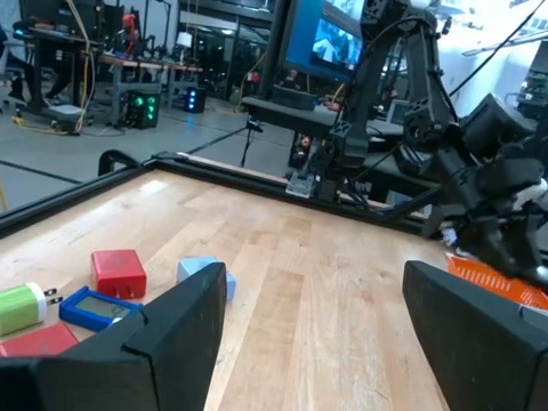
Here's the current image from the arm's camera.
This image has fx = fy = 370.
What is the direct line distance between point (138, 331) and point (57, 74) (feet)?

14.8 feet

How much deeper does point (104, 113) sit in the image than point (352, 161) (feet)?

12.1 feet

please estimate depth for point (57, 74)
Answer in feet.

12.4 feet

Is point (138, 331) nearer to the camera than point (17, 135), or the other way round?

point (138, 331)

